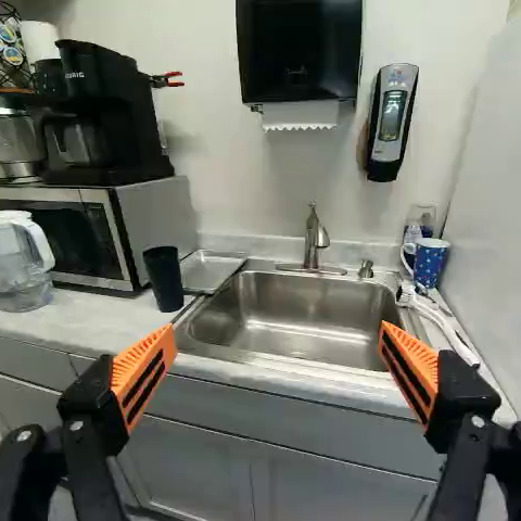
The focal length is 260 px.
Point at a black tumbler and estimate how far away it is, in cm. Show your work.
Position in the image: (164, 279)
Opposite edges: (159, 246), (169, 312)
Size in pixels = √((169 − 159)² + (312 − 246)²) = 67 px
Physical size ≈ 18.3 cm
Distance from the camera = focal length × physical size / size in pixels = 260 × 18.3 / 67 = 71.0 cm
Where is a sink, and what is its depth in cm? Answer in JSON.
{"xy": [292, 308], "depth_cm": 96.5}
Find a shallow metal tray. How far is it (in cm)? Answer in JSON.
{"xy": [214, 274], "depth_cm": 93.0}
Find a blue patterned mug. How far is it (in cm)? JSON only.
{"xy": [429, 263], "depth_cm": 77.5}
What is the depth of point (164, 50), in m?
0.86
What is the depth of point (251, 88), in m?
0.66
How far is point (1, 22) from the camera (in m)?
0.73
